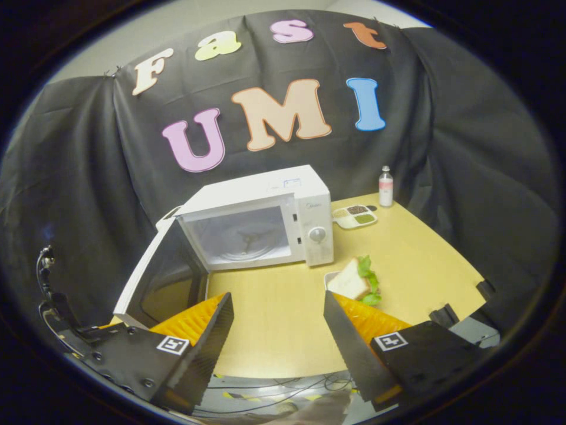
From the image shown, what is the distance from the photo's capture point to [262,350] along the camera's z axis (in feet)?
0.984

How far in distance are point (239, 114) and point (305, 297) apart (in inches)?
30.49

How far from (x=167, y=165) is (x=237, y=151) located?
36.5 centimetres

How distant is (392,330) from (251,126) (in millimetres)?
802

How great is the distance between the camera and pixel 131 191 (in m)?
0.789

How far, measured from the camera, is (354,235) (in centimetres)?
62.1

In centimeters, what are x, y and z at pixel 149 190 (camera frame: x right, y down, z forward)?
(-70.5, -13.7, 80.8)

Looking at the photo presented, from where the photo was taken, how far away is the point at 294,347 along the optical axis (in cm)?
29.8

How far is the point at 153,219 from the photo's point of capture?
0.885 metres

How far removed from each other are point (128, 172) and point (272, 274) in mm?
971

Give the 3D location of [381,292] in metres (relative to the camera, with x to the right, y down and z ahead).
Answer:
(0.248, 0.221, 0.380)

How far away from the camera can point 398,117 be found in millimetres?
654

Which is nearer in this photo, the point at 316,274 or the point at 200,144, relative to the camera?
the point at 316,274

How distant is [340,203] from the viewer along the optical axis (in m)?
0.847

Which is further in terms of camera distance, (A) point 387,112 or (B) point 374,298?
(A) point 387,112

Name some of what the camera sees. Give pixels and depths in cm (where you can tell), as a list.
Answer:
- microwave (276, 218)
- bottle (385, 186): 69.0 cm
- counter (276, 330): 34.8 cm
- small divided dish (354, 216): 71.7 cm

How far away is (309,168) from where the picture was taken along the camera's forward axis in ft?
2.060

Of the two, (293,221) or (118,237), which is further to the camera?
(118,237)
